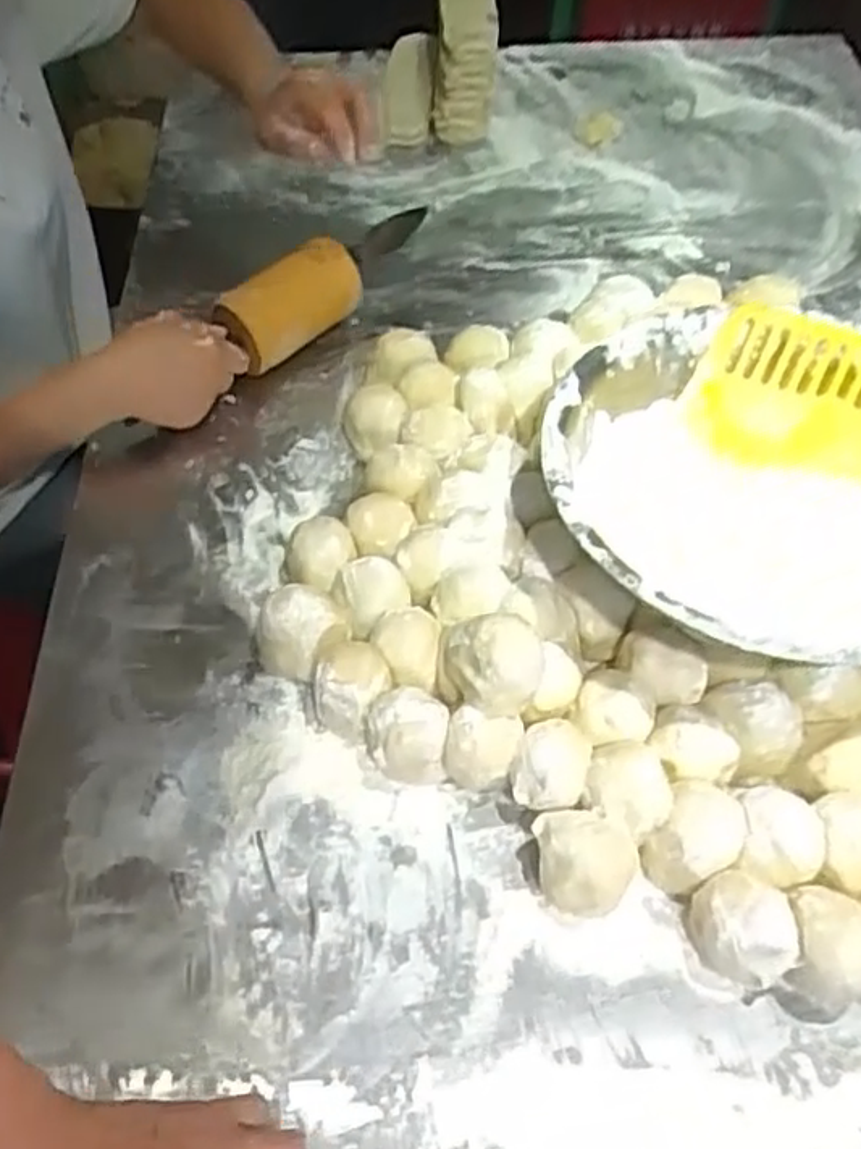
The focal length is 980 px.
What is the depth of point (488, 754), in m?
0.573
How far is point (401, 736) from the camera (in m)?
0.581
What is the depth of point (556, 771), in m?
0.571
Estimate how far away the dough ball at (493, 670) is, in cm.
58.5
